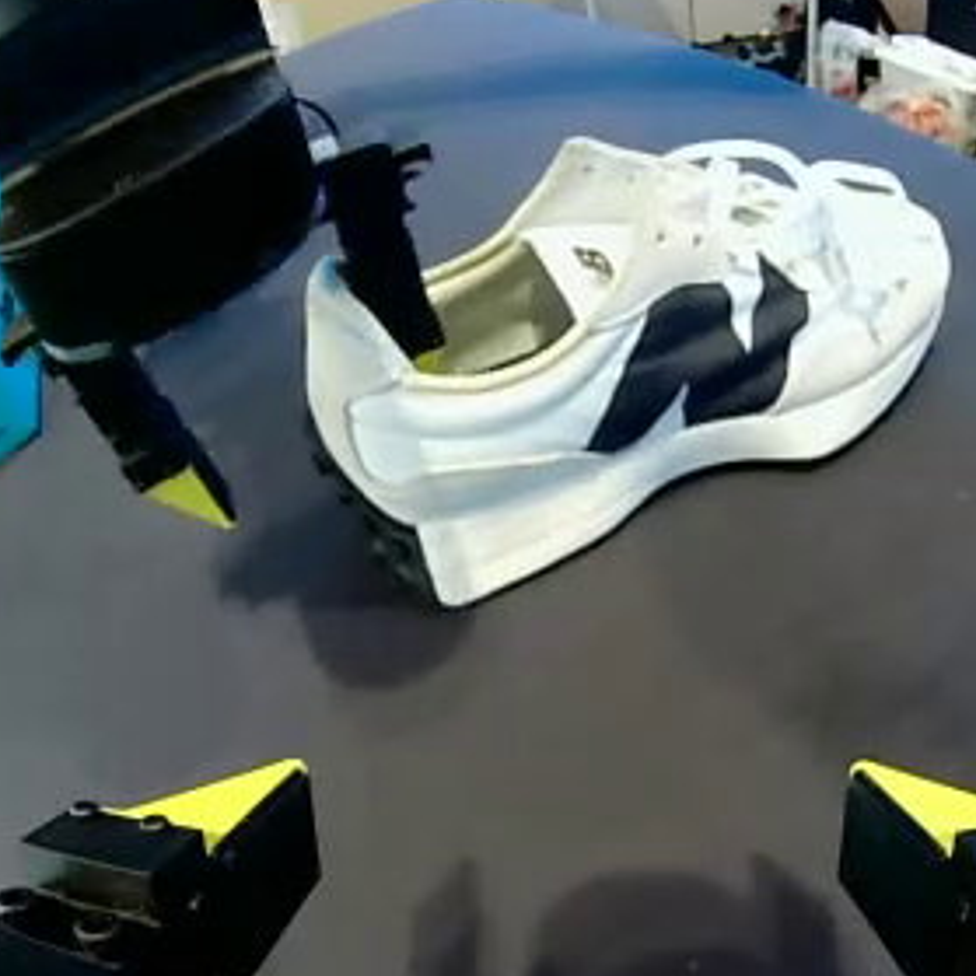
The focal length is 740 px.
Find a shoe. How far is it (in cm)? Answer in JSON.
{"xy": [722, 302], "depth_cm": 24.2}
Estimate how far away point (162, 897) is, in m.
0.057
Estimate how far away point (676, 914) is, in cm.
19.5
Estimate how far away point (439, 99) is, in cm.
60.2
